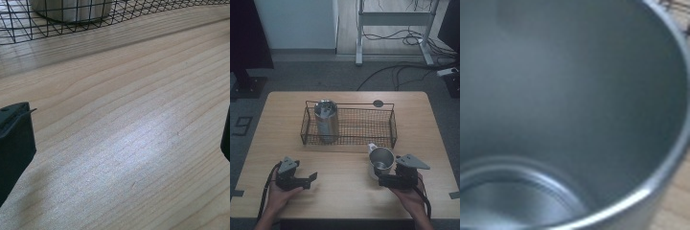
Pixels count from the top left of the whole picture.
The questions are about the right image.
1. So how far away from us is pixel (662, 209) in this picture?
It's about 21.5 cm away.
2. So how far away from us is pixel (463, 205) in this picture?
It's about 19.3 cm away.
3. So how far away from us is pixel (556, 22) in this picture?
It's about 15.6 cm away.
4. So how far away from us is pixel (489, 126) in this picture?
It's about 18.6 cm away.
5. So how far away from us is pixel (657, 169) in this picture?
It's about 10.3 cm away.
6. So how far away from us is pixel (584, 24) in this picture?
It's about 15.1 cm away.
